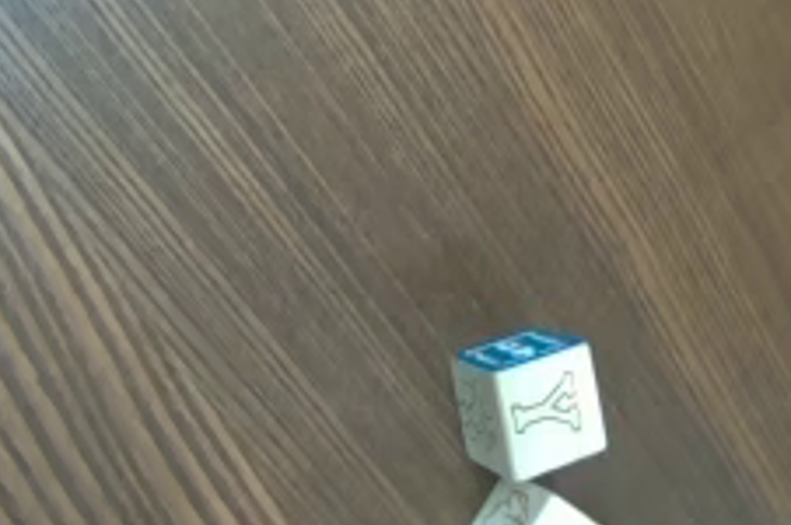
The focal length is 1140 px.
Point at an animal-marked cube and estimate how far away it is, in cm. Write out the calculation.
Position in the image: (533, 421)
Edges: (515, 332), (542, 473)
Apparent size = √((542 - 515)² + (473 - 332)²) = 144 px
Physical size ≈ 3.8 cm
Distance = focal length × physical size / apparent size = 1140 × 3.8 / 144 = 30.1 cm
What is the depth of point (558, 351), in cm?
30.2
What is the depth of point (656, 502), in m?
0.35
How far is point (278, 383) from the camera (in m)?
0.30
